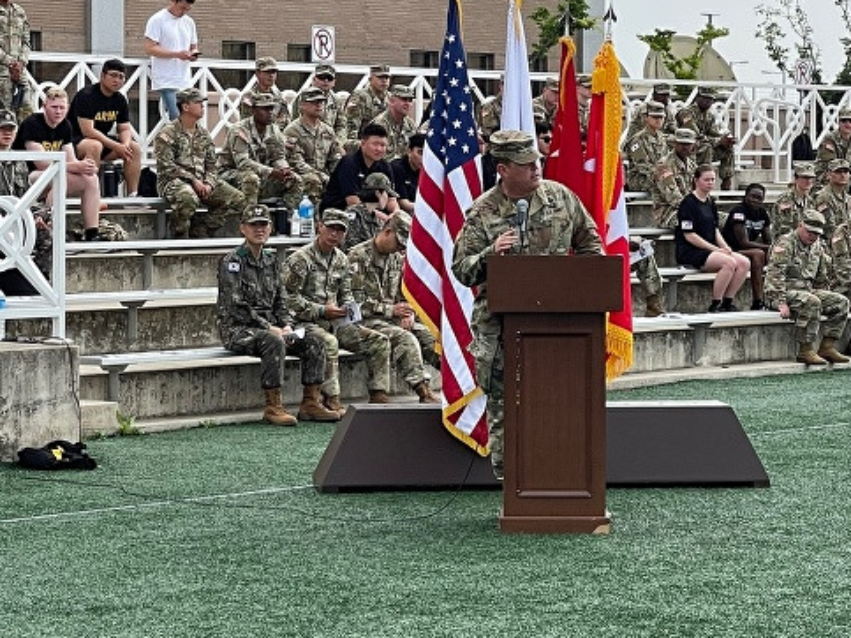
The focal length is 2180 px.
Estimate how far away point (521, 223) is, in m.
10.87
